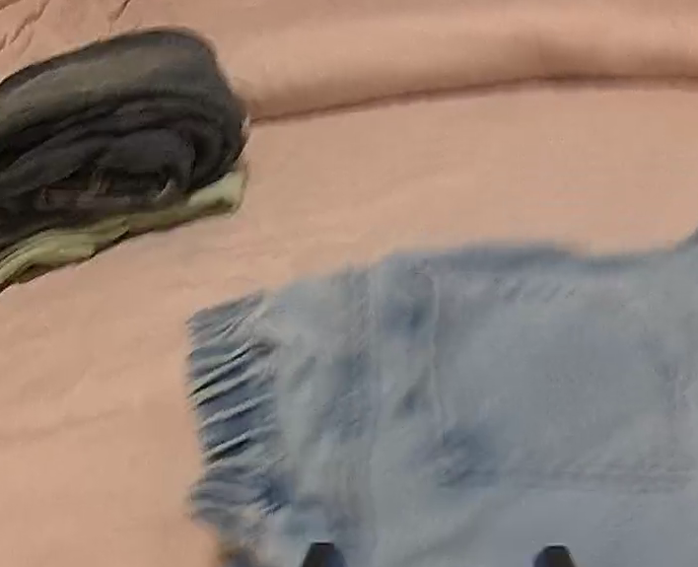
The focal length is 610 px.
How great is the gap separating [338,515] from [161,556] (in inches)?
2.94

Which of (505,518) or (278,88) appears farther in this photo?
(278,88)

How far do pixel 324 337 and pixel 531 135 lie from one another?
1.186 feet

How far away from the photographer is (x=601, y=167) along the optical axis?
0.43 metres

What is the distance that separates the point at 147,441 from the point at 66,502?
0.141ft

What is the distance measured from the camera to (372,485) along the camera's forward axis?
6.36 inches

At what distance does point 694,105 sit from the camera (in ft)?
1.81

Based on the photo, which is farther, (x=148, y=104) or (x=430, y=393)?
(x=148, y=104)

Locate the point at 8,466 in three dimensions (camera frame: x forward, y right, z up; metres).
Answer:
(0.233, -0.156, -0.072)

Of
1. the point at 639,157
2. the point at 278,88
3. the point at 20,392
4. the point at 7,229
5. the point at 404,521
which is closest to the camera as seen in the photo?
the point at 404,521

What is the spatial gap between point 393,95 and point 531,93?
14.7cm

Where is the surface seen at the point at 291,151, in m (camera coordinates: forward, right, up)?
(0.499, -0.049, 0.111)

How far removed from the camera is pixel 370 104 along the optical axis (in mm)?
561

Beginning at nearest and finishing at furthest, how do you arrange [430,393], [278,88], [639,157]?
[430,393] → [639,157] → [278,88]

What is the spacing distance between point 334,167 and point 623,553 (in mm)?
366

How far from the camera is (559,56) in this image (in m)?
0.56

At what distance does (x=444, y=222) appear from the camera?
36.4cm

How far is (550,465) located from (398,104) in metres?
0.47

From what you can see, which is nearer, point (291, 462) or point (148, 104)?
point (291, 462)

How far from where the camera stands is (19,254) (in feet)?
1.21

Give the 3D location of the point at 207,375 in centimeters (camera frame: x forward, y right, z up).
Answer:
(19.6, -4.7, -2.9)

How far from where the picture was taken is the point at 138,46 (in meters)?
0.46

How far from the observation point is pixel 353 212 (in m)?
0.39
